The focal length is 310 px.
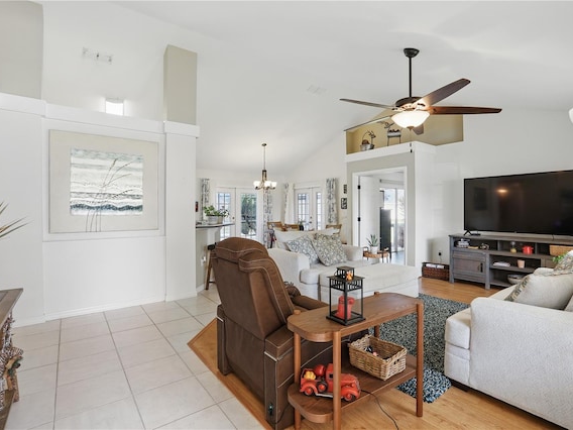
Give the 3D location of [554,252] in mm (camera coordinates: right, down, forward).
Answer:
(3577, 505, 3945)

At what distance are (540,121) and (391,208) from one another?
151 inches

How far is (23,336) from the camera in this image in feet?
10.1

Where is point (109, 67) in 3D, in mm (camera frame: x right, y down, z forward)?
(-2675, -2242, 4800)

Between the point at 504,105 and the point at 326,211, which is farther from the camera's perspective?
the point at 326,211

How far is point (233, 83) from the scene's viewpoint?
18.2 ft

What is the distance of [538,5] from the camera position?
190cm

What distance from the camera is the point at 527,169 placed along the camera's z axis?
4.67 meters

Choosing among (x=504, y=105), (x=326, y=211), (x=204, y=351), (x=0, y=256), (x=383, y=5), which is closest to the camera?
(x=383, y=5)

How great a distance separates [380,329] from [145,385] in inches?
83.0

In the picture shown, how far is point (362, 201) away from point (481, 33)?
484cm

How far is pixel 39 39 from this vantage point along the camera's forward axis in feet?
11.2

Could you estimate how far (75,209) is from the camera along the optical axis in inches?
144

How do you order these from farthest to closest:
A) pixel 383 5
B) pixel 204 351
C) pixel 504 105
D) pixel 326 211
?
pixel 326 211
pixel 504 105
pixel 204 351
pixel 383 5

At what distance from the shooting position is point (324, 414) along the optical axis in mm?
1474

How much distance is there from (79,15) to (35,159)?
5.71 ft

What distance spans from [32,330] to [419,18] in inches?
181

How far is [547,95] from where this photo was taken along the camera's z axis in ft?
11.8

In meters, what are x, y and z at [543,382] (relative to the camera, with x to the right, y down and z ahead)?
(1.42, 0.93, 1.64)

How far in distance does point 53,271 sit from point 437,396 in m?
3.95

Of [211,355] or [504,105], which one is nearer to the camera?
[211,355]

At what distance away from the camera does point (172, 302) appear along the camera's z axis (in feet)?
13.6

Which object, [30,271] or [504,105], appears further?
[504,105]
